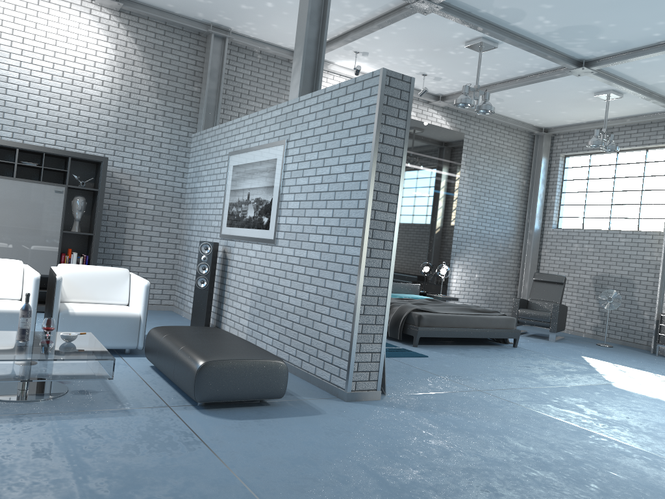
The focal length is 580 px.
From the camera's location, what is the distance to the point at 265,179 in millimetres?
5832

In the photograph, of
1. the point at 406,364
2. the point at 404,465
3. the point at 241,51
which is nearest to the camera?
the point at 404,465

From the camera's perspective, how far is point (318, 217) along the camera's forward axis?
489 centimetres

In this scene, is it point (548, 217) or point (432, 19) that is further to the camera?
point (548, 217)

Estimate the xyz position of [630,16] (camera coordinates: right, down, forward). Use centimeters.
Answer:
(326, -255, 630)

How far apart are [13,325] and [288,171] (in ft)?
8.71

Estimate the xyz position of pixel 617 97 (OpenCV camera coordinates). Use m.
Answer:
(4.44, -2.37, 8.98)

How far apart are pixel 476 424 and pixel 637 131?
8257mm

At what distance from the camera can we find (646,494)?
10.1 feet

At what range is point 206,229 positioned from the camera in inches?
286

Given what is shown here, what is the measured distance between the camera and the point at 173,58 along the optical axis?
7912mm

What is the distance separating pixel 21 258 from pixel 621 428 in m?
6.28

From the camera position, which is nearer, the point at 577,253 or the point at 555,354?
the point at 555,354

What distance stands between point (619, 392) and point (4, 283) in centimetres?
593

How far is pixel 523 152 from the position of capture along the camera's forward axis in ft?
38.3

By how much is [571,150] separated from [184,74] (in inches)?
297

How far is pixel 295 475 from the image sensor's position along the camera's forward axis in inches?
111

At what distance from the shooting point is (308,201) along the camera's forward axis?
16.6 feet

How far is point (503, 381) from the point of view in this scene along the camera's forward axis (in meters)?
5.72

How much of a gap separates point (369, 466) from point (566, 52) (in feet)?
21.3

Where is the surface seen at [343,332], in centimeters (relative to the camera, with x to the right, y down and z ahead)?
(8, 63, 441)

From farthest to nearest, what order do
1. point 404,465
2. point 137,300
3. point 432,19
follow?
point 432,19 → point 137,300 → point 404,465

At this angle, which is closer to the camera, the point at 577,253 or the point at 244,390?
the point at 244,390
